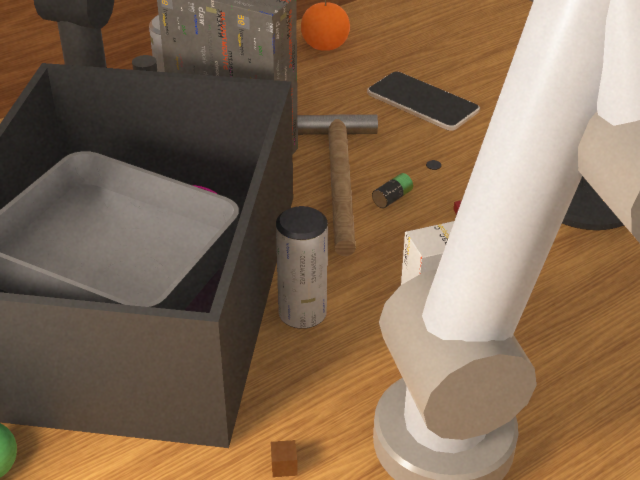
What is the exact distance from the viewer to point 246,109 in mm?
1186

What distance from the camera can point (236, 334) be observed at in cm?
95.4

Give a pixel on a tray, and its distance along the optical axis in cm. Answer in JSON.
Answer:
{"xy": [113, 235], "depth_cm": 105.7}

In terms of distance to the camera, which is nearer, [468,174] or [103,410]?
[103,410]

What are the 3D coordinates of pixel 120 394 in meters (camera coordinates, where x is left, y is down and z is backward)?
(0.186, 0.144, -0.939)

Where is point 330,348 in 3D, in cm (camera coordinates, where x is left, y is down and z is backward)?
(-1.1, 11.6, -107.1)

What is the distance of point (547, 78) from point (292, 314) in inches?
18.29

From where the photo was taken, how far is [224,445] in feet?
3.17

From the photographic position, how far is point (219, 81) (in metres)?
1.17

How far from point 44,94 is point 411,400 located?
0.58 m

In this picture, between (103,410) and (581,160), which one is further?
(103,410)

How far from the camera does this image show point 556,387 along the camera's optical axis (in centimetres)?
103.0

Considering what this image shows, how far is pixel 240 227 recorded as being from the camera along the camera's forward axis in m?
0.96

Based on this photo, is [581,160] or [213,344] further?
[213,344]

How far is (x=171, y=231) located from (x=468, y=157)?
460 mm

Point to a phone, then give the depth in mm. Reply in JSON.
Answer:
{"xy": [423, 100], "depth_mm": 1437}

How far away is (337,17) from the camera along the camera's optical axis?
151.8 cm

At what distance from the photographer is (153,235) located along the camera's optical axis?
106.2 centimetres

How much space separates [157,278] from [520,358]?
37.8 cm
